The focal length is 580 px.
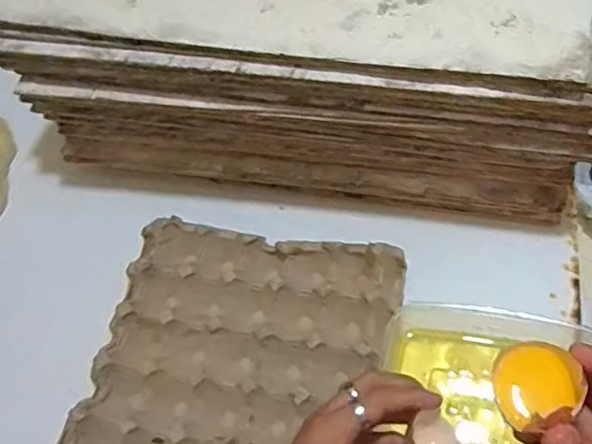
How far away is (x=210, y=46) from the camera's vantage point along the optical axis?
51.9 centimetres

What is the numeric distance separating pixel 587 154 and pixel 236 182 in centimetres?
40.8

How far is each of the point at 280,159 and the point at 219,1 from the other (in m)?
0.188

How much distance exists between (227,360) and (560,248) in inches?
14.66

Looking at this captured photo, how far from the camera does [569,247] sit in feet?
1.966

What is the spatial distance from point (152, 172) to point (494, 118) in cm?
44.6

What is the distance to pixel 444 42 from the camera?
46.9 cm

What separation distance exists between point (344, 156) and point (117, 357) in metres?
0.302

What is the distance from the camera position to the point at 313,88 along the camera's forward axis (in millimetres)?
516

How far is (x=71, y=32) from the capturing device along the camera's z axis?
1.841ft

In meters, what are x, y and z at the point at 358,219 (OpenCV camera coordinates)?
(0.080, -0.006, 0.701)

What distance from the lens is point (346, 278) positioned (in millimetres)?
623

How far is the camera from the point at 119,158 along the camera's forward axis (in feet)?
2.456

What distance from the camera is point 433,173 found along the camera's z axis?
0.605 m

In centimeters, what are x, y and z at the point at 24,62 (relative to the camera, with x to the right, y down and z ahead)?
(-25.5, -15.8, 60.1)

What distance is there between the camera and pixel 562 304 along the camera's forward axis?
58.1 cm

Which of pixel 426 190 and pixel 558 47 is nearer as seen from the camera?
pixel 558 47

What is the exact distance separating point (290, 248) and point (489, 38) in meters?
0.306

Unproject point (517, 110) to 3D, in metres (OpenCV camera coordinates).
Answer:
(0.190, -0.096, 0.464)
